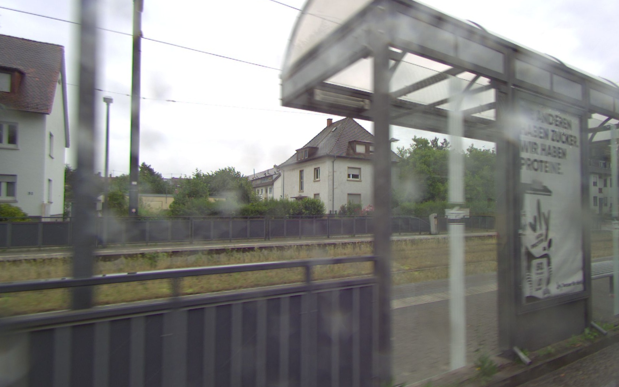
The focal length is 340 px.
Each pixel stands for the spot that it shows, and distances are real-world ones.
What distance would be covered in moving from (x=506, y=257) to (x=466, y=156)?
114 feet

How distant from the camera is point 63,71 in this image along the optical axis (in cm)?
140

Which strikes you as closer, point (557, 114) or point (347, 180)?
point (557, 114)

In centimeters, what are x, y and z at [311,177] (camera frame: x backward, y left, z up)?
(-3967, -23, 182)

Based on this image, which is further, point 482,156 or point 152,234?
point 482,156

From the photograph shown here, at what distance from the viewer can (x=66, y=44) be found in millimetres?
1420

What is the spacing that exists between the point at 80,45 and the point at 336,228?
1420cm

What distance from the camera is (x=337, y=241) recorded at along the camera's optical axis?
12.4 metres

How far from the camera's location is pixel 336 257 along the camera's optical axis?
33.5ft

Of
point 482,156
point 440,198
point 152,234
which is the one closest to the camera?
point 152,234

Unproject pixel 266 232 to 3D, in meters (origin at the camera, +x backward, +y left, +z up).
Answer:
(-13.64, 1.70, -1.48)

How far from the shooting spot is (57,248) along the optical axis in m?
9.39

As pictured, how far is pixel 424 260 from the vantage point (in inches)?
386

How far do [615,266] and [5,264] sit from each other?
11074 mm

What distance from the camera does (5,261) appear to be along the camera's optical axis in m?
7.70

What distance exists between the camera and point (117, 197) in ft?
62.7

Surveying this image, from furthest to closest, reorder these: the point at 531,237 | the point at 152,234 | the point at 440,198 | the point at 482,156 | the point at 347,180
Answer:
the point at 347,180 → the point at 482,156 → the point at 440,198 → the point at 152,234 → the point at 531,237

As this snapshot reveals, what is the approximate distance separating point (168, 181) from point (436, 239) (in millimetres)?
45821

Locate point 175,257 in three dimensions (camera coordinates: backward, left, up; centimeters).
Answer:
(-962, 376, -172)

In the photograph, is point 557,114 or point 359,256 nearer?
point 557,114

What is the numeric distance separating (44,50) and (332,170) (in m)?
36.0

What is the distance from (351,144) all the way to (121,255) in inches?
1284

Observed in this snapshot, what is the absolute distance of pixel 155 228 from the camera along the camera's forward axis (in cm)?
1167
